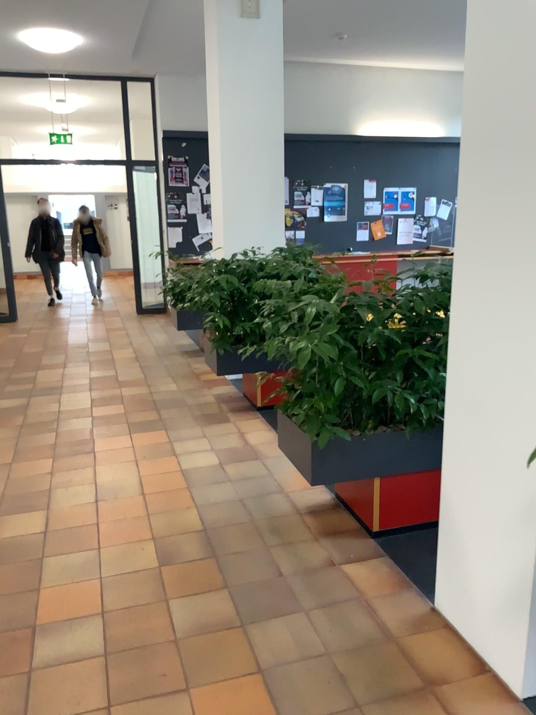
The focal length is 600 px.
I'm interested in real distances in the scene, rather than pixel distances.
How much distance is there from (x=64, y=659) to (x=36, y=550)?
791 mm

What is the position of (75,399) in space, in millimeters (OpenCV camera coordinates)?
(-1579, 410, 4910)

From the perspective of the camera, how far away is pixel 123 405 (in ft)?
15.6

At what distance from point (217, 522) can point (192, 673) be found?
39.7 inches

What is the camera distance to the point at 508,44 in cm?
170

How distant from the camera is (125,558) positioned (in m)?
2.69

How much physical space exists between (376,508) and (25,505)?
1869 mm

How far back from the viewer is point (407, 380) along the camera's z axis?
2.83 metres

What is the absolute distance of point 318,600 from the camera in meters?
2.37

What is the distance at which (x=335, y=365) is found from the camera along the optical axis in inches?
101

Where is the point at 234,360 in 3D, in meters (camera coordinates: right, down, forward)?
(-0.26, 0.08, 4.74)

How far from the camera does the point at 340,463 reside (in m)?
2.69

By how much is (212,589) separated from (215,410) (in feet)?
7.38

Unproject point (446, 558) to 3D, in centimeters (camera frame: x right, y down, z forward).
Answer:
(67, 78, 221)

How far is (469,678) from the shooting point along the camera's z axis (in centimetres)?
197

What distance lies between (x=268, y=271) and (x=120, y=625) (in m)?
1.78

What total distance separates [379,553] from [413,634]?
1.80 feet

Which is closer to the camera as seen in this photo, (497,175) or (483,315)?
(497,175)

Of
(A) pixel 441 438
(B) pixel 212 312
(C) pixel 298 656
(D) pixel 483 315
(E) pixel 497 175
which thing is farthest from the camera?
(B) pixel 212 312

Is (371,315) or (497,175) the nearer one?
(497,175)

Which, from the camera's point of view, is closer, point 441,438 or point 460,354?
point 460,354

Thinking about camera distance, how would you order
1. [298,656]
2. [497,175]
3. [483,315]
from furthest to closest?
[298,656] → [483,315] → [497,175]

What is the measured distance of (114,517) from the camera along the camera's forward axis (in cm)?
306
